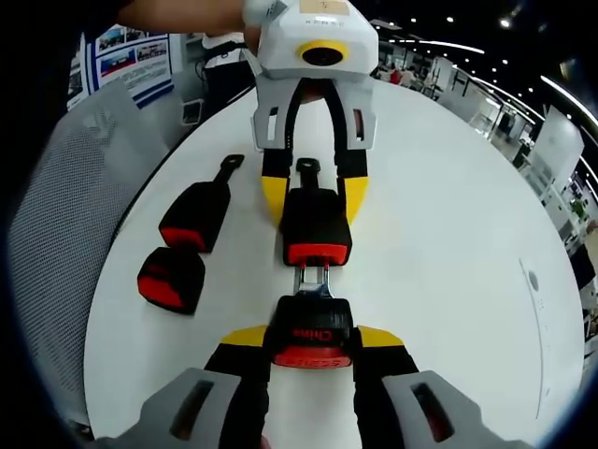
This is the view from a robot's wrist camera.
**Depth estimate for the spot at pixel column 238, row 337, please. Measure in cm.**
9cm

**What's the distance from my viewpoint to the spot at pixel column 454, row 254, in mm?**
178mm

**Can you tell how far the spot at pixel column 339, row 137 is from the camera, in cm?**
15cm

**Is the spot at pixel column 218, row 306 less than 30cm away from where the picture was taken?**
Yes

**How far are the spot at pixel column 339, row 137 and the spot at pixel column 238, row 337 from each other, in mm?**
162mm

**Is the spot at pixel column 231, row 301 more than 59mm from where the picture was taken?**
Yes

